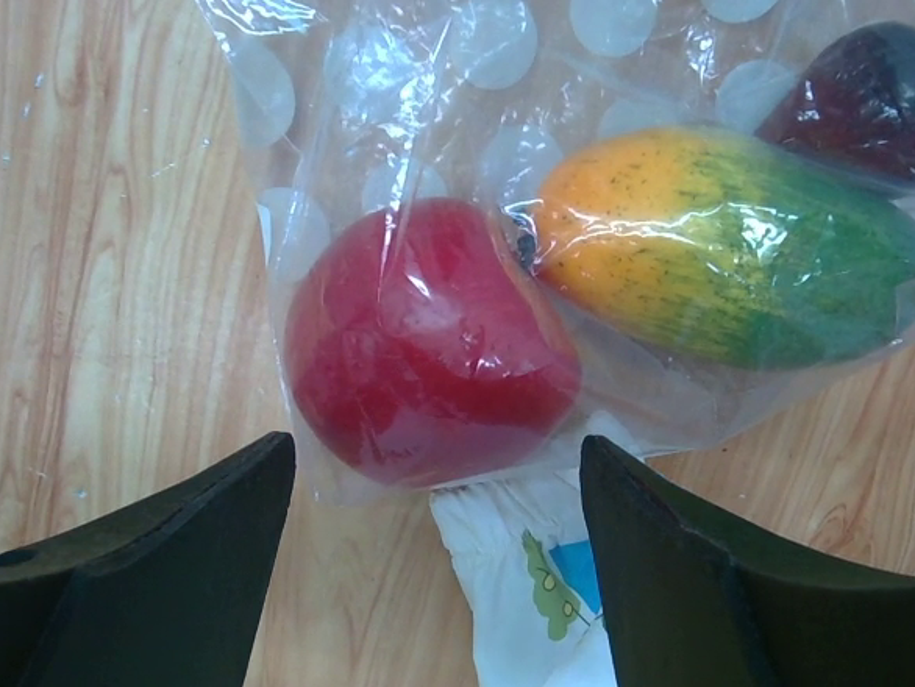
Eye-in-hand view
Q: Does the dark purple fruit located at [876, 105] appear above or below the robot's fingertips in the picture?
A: Above
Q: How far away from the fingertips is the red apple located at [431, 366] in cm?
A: 2.3
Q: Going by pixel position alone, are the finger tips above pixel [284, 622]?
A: Yes
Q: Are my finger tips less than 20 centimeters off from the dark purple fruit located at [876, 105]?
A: Yes
